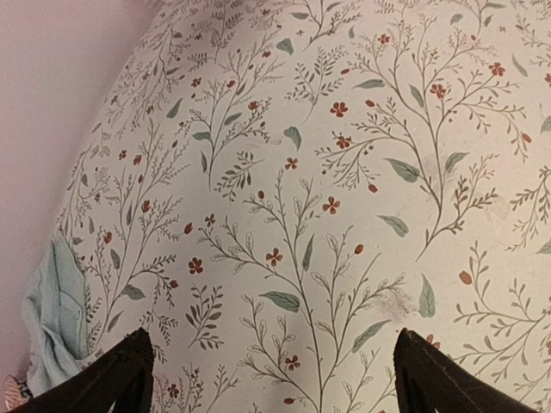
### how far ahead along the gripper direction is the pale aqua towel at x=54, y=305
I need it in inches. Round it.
Along where the gripper points, the separation between its tips and the pale aqua towel at x=54, y=305 is 6 in.

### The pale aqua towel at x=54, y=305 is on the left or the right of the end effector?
Relative to the end effector, the pale aqua towel at x=54, y=305 falls on the left.

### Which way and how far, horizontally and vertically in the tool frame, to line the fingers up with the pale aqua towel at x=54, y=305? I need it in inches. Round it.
The alignment correction needed for the pale aqua towel at x=54, y=305 in gripper coordinates is 12 in to the left and 7 in down.

